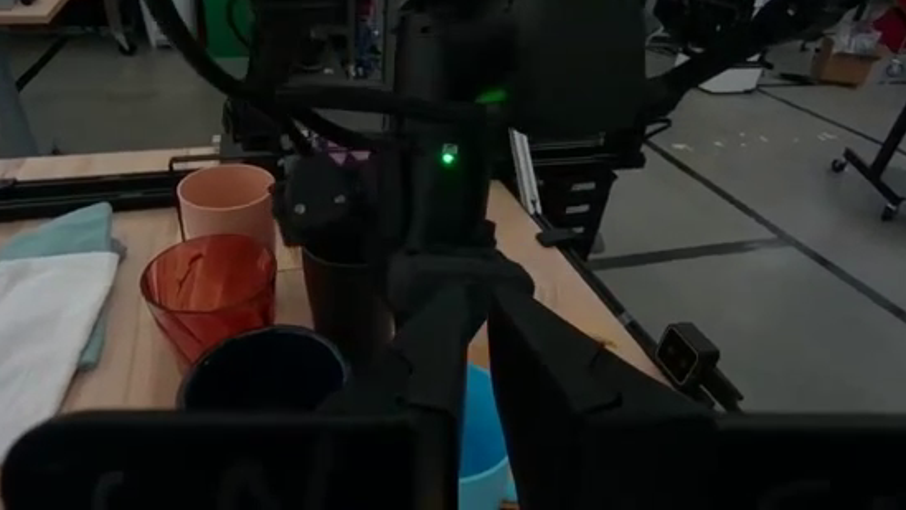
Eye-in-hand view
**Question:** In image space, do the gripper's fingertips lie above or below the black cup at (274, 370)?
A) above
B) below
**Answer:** A) above

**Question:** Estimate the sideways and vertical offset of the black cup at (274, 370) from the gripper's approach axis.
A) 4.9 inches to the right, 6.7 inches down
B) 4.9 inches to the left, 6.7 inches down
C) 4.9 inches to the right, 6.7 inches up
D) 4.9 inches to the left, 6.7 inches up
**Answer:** B) 4.9 inches to the left, 6.7 inches down

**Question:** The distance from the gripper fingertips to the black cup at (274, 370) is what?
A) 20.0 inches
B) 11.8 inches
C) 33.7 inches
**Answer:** B) 11.8 inches

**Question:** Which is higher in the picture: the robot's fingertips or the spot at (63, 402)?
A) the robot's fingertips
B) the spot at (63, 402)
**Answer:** A) the robot's fingertips

